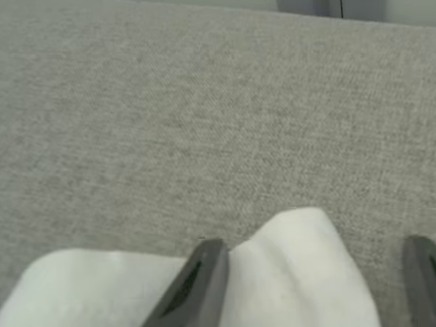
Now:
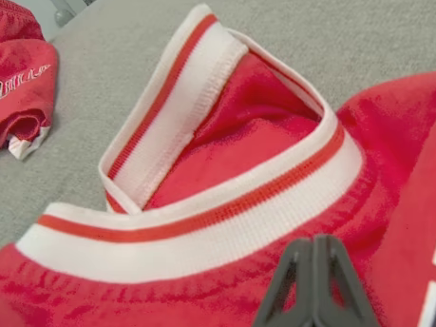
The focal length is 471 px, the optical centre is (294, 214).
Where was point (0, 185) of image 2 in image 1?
out of view
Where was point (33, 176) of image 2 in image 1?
out of view
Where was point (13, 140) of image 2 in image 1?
out of view
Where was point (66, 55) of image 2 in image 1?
out of view
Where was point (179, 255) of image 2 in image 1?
out of view
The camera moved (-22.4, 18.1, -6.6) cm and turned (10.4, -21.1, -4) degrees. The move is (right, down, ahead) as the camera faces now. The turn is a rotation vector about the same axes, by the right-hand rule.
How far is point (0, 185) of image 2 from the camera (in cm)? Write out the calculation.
Same point in image 1: out of view, so can't triangulate
Depth ~ 30.5 cm
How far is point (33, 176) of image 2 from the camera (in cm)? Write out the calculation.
Same point in image 1: out of view, so can't triangulate
Depth ~ 29.0 cm
